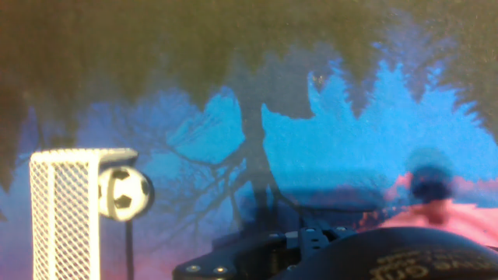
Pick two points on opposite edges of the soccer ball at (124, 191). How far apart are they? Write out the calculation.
True span ≈ 3.4 cm
Opposite edges: (124, 166), (124, 221)
Span in pixels = 221 - 166 = 55 px
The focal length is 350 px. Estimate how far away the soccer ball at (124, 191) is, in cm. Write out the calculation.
Distance = focal length × true span / span in pixels = 350 × 3.4 / 55 = 21.6 cm
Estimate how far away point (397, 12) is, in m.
0.23
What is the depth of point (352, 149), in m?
0.24
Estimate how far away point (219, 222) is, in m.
0.24
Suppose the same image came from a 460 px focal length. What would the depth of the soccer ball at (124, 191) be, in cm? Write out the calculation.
Distance = focal length × true span / span in pixels = 460 × 3.4 / 55 = 28.4 cm
